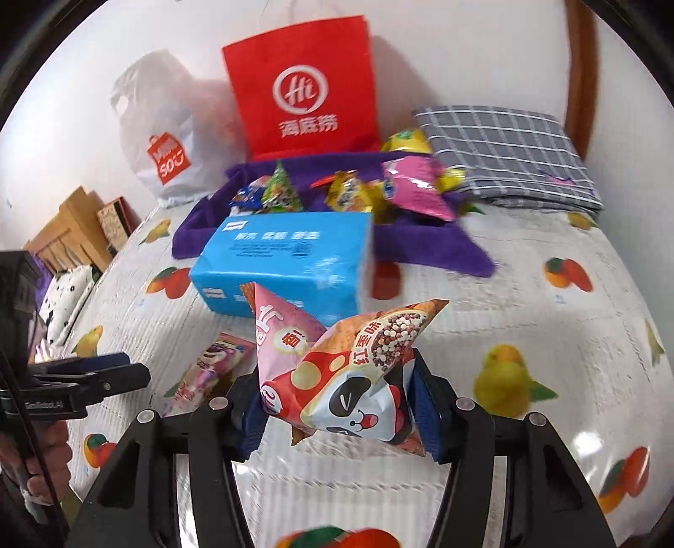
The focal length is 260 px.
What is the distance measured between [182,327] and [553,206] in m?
0.526

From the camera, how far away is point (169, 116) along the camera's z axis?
28.8cm

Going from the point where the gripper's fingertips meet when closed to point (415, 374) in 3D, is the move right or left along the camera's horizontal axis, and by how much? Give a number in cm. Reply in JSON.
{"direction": "right", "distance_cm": 2.6}

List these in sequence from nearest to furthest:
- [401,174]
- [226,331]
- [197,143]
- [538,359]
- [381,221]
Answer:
[538,359]
[226,331]
[401,174]
[381,221]
[197,143]

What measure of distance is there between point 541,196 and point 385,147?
26.4cm

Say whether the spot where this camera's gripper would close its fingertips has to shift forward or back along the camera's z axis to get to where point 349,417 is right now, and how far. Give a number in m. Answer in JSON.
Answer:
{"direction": "back", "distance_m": 0.053}

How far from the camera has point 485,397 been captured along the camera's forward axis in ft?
0.510

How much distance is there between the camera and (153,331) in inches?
9.20

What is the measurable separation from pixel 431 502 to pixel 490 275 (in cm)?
20.6

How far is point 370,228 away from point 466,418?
17.3 cm

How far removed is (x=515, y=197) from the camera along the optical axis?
289 mm

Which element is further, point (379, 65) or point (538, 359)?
point (379, 65)

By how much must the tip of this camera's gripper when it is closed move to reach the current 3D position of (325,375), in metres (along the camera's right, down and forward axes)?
(-0.007, -0.008, -0.049)

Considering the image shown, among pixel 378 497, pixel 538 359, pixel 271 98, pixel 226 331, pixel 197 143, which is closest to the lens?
pixel 378 497

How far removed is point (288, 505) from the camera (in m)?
0.123

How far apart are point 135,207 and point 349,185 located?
776 mm

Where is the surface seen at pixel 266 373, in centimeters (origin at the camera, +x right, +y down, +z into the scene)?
(-2.7, 3.1, 8.6)

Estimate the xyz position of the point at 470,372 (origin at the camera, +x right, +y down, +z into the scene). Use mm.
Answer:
(96, 65, 171)

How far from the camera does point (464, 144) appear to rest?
0.339 metres

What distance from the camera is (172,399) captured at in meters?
0.177

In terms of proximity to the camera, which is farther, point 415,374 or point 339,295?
point 339,295

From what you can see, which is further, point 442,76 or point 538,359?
point 442,76

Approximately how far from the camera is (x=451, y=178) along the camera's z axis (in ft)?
0.843

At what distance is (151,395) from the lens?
0.179 m

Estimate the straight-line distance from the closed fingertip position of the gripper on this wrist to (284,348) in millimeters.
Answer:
47

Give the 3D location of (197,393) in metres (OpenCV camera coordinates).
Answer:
(-0.104, 0.076, 0.154)

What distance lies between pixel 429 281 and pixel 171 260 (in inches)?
13.11
